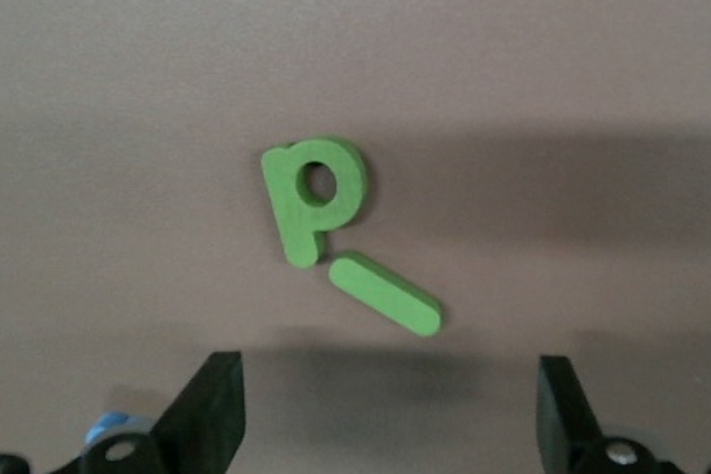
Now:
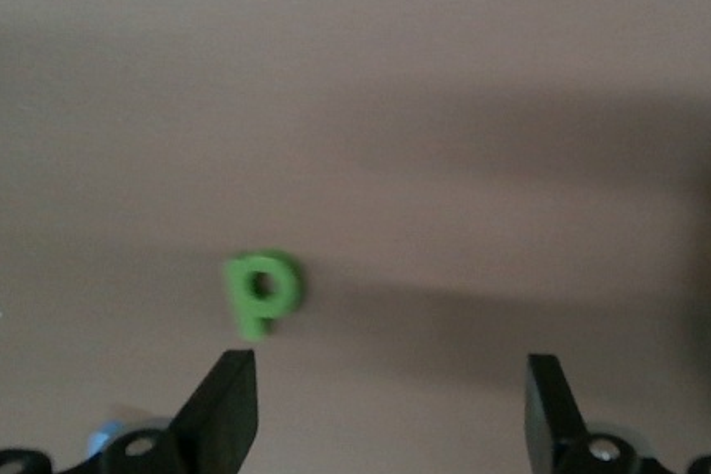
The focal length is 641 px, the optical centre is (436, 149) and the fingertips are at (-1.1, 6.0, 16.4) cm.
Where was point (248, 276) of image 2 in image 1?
[298, 170]
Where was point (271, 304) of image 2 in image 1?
[329, 209]
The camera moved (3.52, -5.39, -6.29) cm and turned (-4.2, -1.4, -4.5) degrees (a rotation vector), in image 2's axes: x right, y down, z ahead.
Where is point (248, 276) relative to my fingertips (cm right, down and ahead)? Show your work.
In image 1: (298, 170)
Lens distortion: small
With the camera's turn undone = (298, 170) rotated by (4.2, 1.4, 4.5) degrees = (315, 113)
Shift in y = 113 − 276 = -163 px
Pixels from centre = 113 − 149 = -36 px
Depth = (focal length × move down − pixels from centre × move ahead) ÷ shift = (641 × (-5.39) − (-36) × (-6.29)) ÷ (-163) = (-3454.99 − 226.44) ÷ (-163) = -3681.43 ÷ (-163) = 22.6 cm
Right of the camera = (x − centre x) × depth ÷ focal length = (248 − 436) × 22.6 ÷ 641 = -6.6 cm
Down from the camera = (y − centre y) × depth ÷ focal length = (276 − 149) × 22.6 ÷ 641 = 4.5 cm
Offset = (right, down, depth) − fingertips = (-6.6, 4.5, 22.6) − (-1.1, 6.0, 16.4) = (-5.5, -1.5, 6.2) cm
Between the fingers? no
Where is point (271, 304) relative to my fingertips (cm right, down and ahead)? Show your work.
In image 1: (329, 209)
Lens distortion: small
With the camera's turn undone = (329, 209) rotated by (4.2, 1.4, 4.5) degrees = (343, 154)
Shift in y = 154 − 304 = -150 px
Pixels from centre = 154 − 149 = 5 px
Depth = (focal length × move down − pixels from centre × move ahead) ÷ shift = (641 × (-5.39) − 5 × (-6.29)) ÷ (-150) = (-3454.99 − (-31.45)) ÷ (-150) = -3423.54 ÷ (-150) = 22.8 cm
Right of the camera = (x − centre x) × depth ÷ focal length = (271 − 436) × 22.8 ÷ 641 = -5.9 cm
Down from the camera = (y − centre y) × depth ÷ focal length = (304 − 149) × 22.8 ÷ 641 = 5.5 cm
Offset = (right, down, depth) − fingertips = (-5.9, 5.5, 22.8) − (-1.1, 6.0, 16.4) = (-4.8, -0.5, 6.4) cm
Between the fingers? no
